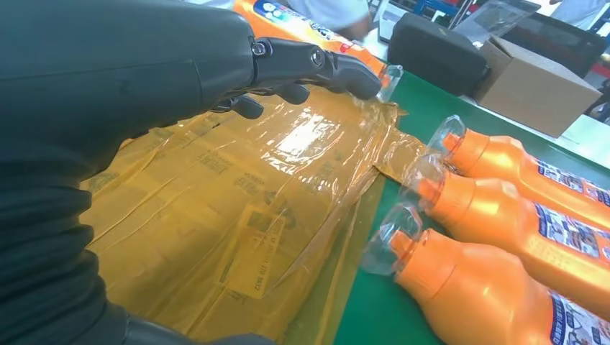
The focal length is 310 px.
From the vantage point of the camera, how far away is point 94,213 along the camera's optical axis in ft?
0.667

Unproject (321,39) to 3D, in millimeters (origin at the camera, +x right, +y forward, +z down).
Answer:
(24, 472, -207)

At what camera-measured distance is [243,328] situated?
184mm

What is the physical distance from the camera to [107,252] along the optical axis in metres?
0.187

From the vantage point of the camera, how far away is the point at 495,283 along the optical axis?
7.76 inches

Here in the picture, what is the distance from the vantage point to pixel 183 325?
173 millimetres

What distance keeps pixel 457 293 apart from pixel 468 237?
3.83 inches

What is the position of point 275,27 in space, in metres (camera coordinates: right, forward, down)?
(-0.046, 0.469, -0.225)

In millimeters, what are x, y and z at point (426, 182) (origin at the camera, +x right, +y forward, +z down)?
(122, 309, 7)

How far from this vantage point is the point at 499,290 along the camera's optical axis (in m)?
0.195

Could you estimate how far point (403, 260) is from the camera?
0.744 ft

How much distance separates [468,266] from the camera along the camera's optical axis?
0.683ft

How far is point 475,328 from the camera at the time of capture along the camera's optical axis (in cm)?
19.5
